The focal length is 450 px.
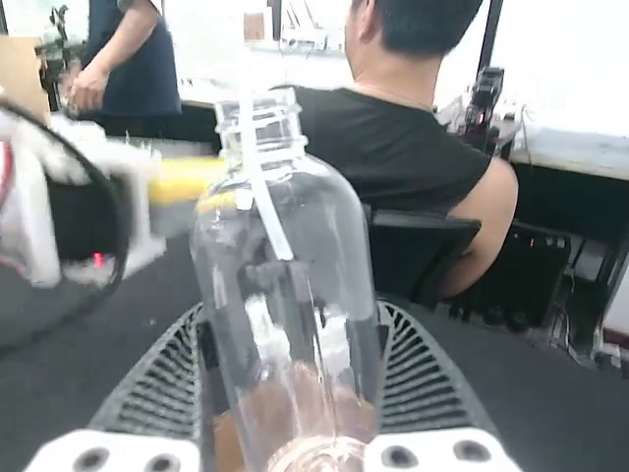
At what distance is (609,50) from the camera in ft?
4.698

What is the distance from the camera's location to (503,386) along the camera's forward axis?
16.60 inches

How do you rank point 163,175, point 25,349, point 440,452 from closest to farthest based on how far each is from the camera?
point 440,452
point 163,175
point 25,349

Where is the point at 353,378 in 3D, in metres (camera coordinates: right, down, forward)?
(0.014, 0.046, 0.140)

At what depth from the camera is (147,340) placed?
18.17 inches

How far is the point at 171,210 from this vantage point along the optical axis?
163mm

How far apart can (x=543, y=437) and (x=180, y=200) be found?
1.211 ft

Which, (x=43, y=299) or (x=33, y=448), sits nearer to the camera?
(x=33, y=448)

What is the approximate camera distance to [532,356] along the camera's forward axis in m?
0.458

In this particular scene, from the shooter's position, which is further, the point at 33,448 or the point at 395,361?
the point at 33,448

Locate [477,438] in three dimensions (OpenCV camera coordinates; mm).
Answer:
(35, 42, 92)

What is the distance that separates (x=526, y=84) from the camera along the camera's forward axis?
1.606m

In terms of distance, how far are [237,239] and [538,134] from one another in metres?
1.585

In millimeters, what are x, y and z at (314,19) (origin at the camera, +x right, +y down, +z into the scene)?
(32, -975, 2056)

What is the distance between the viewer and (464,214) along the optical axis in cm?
65.3

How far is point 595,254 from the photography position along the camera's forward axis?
1345mm

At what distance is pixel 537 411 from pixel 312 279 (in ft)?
1.197

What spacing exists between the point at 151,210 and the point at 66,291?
0.446m

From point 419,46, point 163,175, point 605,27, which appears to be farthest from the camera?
point 605,27

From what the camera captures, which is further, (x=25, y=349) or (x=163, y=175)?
(x=25, y=349)

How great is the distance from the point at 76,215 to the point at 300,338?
8.0 centimetres

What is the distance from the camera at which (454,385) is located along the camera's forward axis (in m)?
0.108
